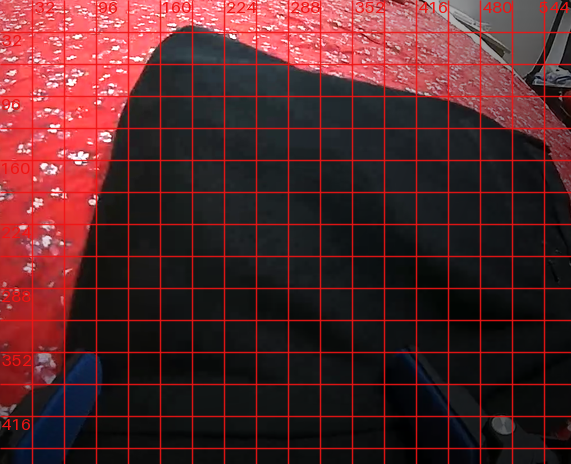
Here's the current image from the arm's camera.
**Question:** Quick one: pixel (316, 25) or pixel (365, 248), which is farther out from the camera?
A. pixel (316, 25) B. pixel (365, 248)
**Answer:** A

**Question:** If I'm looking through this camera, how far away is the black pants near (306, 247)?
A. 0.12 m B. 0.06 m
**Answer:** A

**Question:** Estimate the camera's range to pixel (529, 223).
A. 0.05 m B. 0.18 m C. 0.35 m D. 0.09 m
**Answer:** B

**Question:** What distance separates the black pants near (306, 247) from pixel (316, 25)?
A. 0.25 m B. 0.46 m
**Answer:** B

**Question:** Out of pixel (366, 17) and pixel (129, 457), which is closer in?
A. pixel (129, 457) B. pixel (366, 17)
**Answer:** A

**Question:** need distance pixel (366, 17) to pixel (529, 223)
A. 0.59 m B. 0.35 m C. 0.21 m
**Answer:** A

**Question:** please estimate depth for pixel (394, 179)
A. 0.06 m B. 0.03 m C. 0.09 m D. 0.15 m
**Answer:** D

